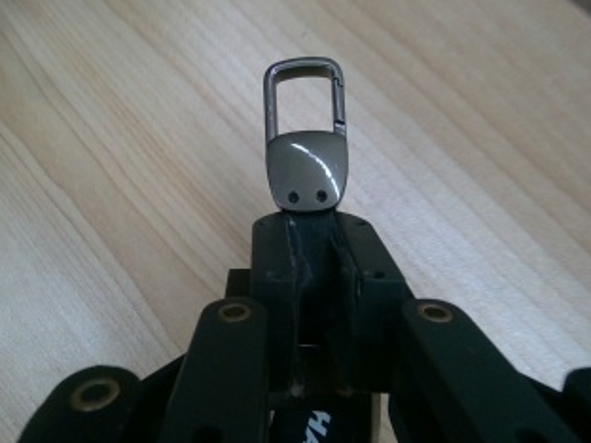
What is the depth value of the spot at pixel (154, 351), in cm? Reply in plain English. From the viewpoint of this photo, the spot at pixel (154, 351) is 14.6 cm away.
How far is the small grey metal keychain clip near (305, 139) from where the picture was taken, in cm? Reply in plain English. The small grey metal keychain clip near (305, 139) is at a depth of 8.3 cm.
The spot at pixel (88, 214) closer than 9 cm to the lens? no
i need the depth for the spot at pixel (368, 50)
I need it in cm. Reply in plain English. Along the camera's viewing axis, the spot at pixel (368, 50) is 16.8 cm out.
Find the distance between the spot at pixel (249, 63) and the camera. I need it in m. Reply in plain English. The camera is separated from the spot at pixel (249, 63) by 0.167 m.
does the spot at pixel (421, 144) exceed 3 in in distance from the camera yes
